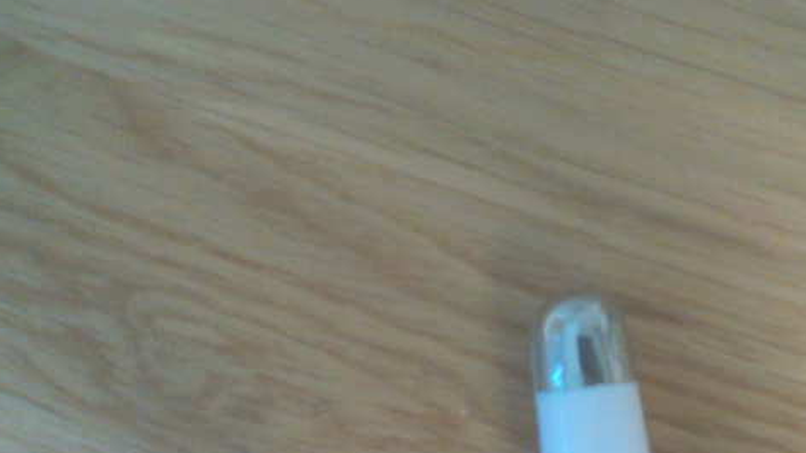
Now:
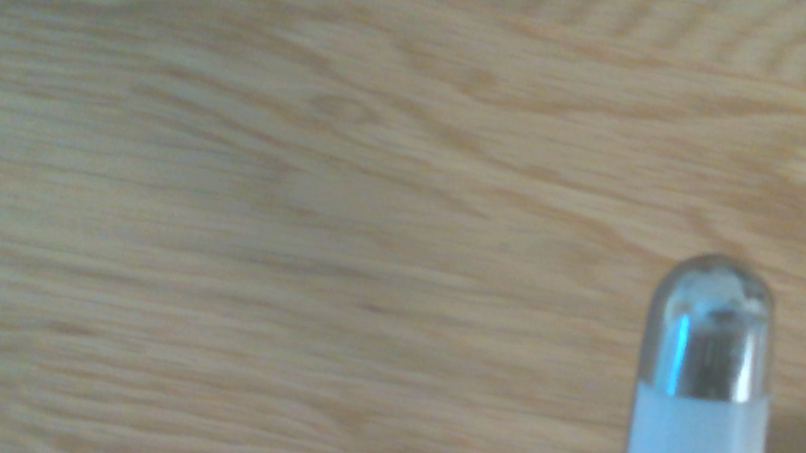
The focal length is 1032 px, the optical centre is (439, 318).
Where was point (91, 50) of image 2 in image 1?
out of view
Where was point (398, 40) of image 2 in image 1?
out of view
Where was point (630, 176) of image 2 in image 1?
out of view
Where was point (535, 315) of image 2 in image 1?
out of view
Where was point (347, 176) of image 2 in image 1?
out of view
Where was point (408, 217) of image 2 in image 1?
out of view
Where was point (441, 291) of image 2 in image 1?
out of view
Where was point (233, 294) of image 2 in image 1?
out of view
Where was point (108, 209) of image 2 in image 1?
[723, 127]
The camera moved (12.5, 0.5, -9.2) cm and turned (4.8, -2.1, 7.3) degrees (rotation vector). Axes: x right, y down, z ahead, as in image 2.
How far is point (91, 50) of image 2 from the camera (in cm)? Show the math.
Match in image 1: out of view, so can't triangulate
Depth by eye ≈ 25.4 cm
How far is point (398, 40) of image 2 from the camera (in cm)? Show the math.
Match in image 1: out of view, so can't triangulate
Depth by eye ≈ 24.9 cm
